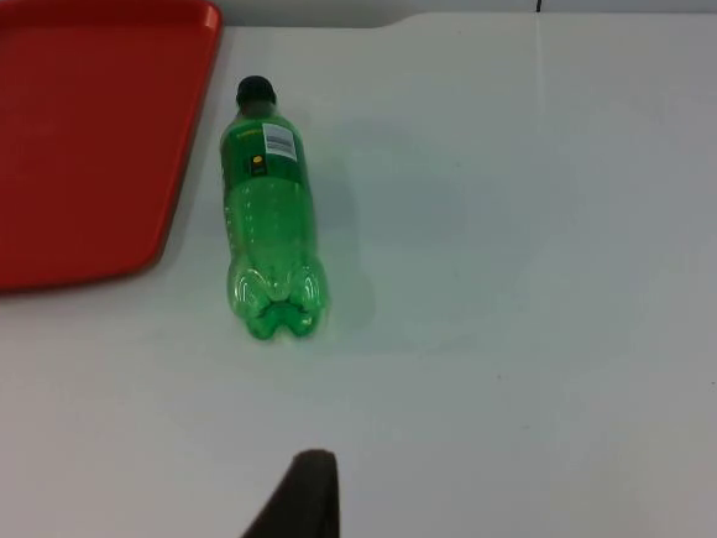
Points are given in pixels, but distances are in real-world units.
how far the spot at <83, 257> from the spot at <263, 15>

Somewhere around 33.3 centimetres.

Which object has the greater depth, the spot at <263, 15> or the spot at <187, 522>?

My answer is the spot at <263, 15>.

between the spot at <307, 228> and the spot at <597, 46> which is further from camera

The spot at <597, 46>, by depth.

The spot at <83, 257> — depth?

I'd estimate 53.6 centimetres.

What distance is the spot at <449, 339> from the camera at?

About 47.7 centimetres.

